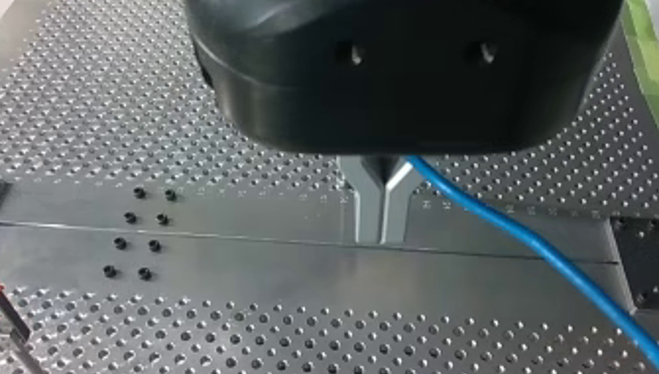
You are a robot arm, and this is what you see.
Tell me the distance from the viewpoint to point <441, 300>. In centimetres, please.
50.4 cm
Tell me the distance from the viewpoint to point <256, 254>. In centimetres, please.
53.4 cm
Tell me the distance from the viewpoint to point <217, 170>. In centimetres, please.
60.2 cm
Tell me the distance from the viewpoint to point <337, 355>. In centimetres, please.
47.0 cm
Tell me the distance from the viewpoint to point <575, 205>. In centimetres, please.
57.6 cm
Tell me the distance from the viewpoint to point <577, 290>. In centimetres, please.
51.3 cm
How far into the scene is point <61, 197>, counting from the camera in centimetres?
57.5 cm
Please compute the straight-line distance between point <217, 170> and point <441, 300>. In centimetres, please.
25.6 cm
